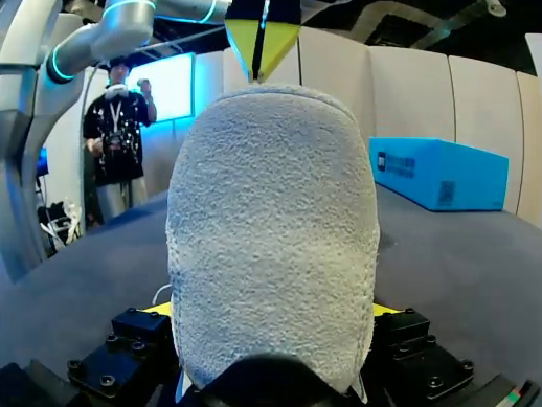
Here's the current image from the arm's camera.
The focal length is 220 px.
From where the picture was taken, point (176, 72) is about 164 cm away.
Of point (161, 93) and point (366, 290), the one with the larger depth is point (161, 93).
The estimated depth of point (414, 115) from the camera is 152 cm.
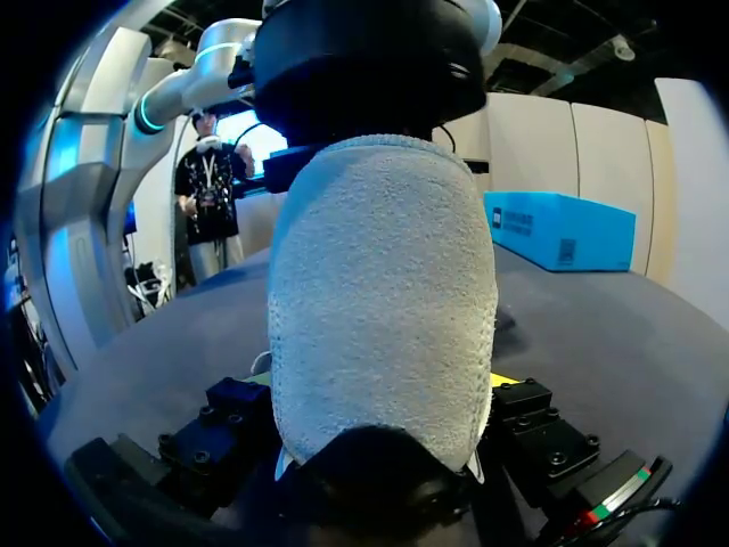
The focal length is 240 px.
From where the picture was taken, point (415, 253) is about 6 cm away.
Of point (312, 285) and point (538, 155), the one with the larger depth is point (538, 155).
The estimated depth of point (243, 123) from the camera is 152 cm.
